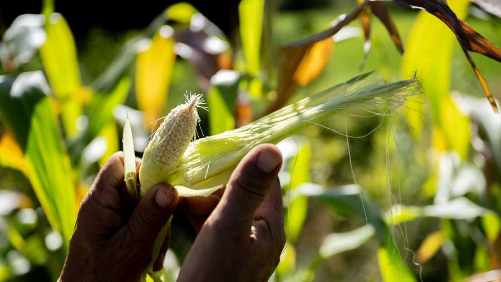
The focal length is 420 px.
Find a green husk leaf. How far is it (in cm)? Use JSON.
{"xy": [281, 125], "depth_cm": 30.0}
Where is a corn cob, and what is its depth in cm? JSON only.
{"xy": [169, 143], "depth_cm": 29.2}
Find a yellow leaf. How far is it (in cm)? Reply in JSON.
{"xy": [154, 75], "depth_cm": 67.1}
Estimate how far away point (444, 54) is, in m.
0.54
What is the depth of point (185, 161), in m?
0.32
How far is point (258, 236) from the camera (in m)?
0.26
